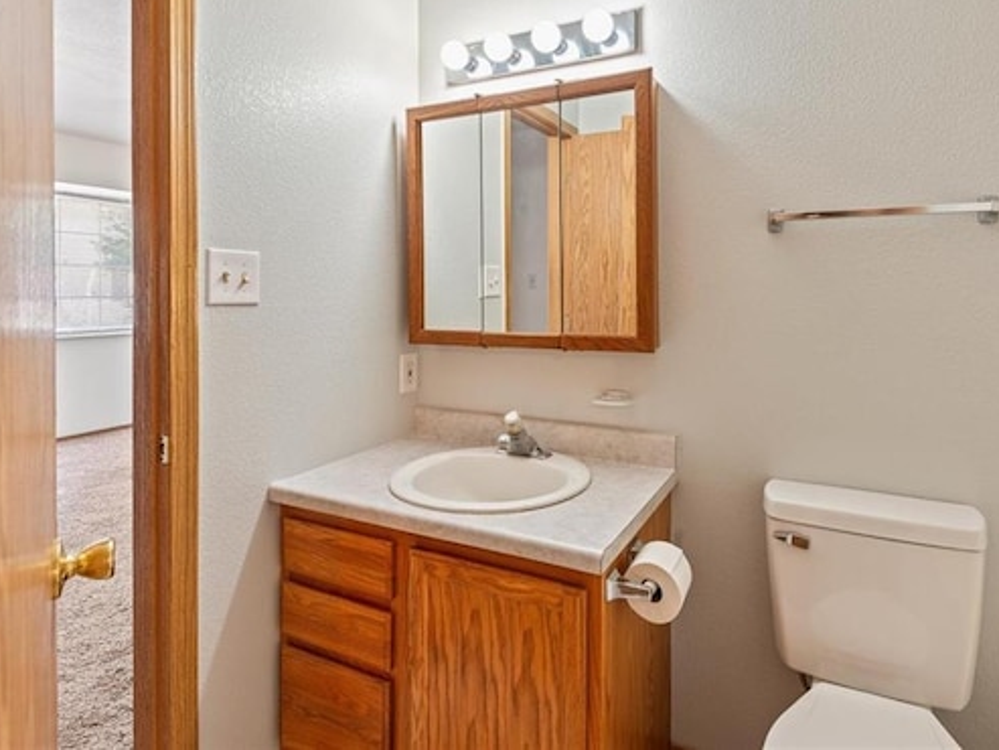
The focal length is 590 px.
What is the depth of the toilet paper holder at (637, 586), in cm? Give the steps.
Edge pixels: (641, 544), (641, 598)
Actual size ≈ 10.7 cm
Size in pixels = 598 − 544 = 54 px
Depth = focal length × actual size ÷ size in pixels = 590 × 10.7 ÷ 54 = 116.9 cm
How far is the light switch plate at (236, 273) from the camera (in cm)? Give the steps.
Edge pixels: (233, 249), (233, 306)
Actual size ≈ 13.0 cm
Size in pixels = 306 − 249 = 57 px
Depth = focal length × actual size ÷ size in pixels = 590 × 13.0 ÷ 57 = 134.6 cm
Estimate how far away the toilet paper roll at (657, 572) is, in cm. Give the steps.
Edge pixels: (659, 540), (660, 625)
Actual size ≈ 16.6 cm
Size in pixels = √((660 − 659)² + (625 − 540)²) = 85 px
Depth = focal length × actual size ÷ size in pixels = 590 × 16.6 ÷ 85 = 115.2 cm
